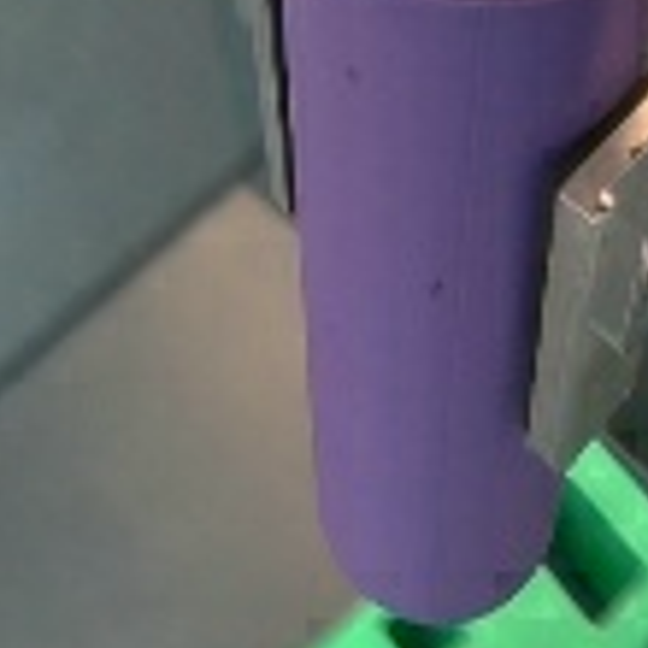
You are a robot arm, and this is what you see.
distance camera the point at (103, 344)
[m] 0.539m
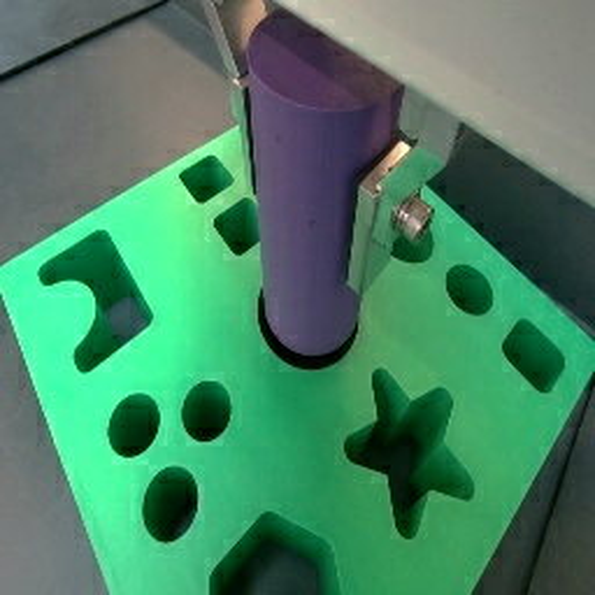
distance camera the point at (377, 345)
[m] 0.183m
